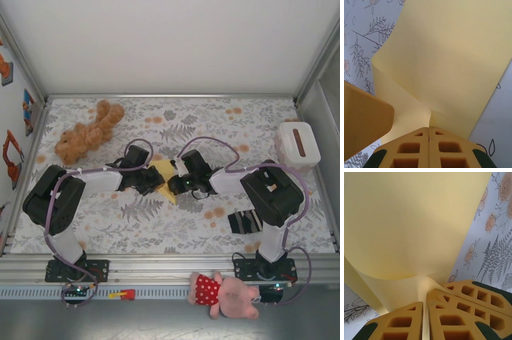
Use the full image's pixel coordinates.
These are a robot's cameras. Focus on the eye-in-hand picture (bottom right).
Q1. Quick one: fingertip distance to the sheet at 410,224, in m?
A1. 0.06

